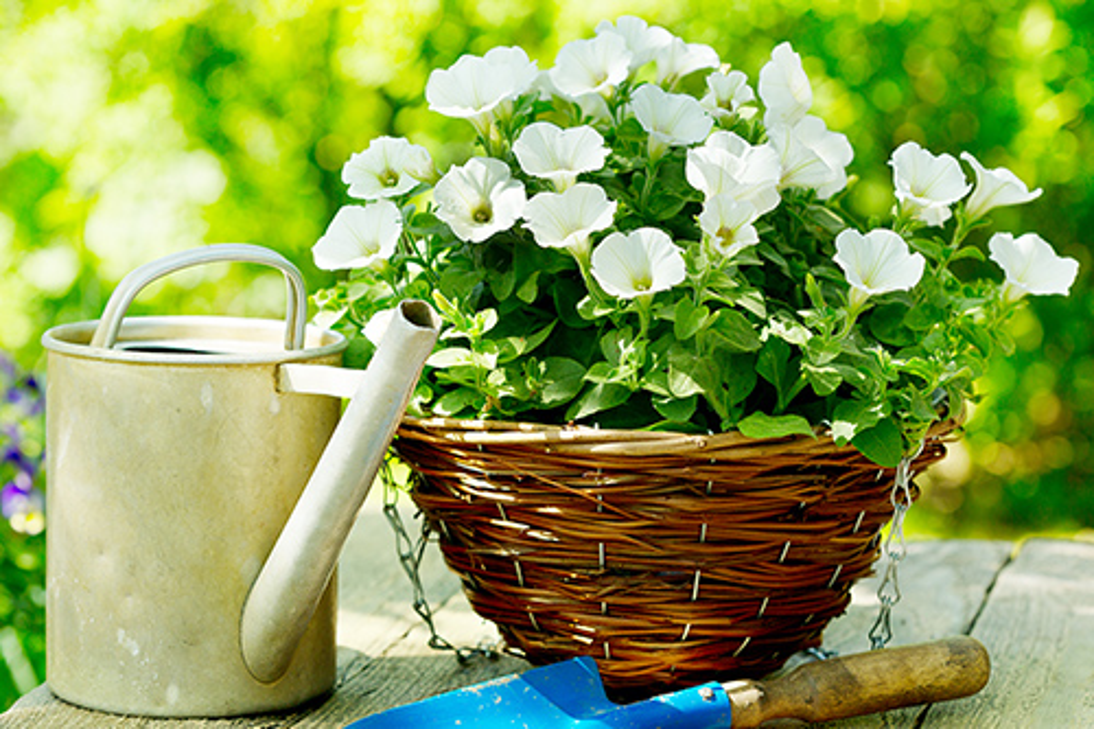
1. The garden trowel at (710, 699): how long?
31.9 centimetres or so.
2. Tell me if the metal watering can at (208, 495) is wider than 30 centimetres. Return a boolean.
False
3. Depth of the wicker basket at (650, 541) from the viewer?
Depth: 85.1 centimetres.
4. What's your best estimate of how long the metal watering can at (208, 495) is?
Looks like 23.5 centimetres.
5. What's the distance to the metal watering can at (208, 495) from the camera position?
I'd estimate 86.4 centimetres.
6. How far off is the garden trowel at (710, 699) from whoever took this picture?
I'd say 84.8 centimetres.
